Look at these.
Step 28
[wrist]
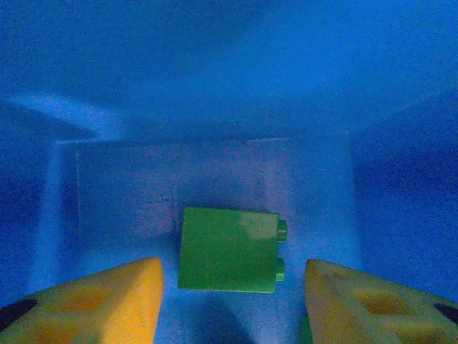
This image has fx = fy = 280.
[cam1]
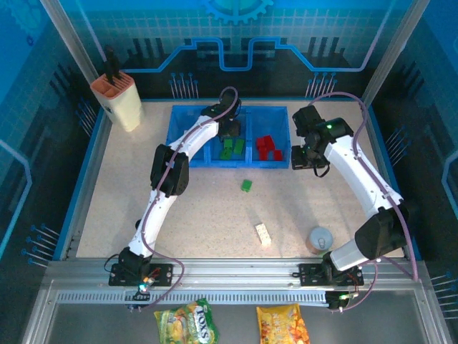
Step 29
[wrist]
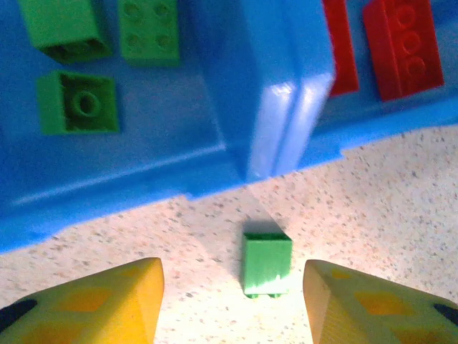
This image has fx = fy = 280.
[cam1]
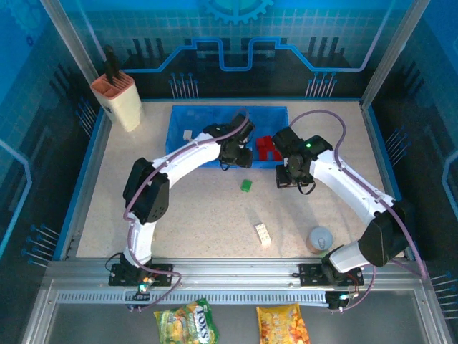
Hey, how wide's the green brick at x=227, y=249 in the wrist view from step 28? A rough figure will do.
38 millimeters

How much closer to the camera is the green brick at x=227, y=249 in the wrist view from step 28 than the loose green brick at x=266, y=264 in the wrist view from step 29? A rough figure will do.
75 millimeters

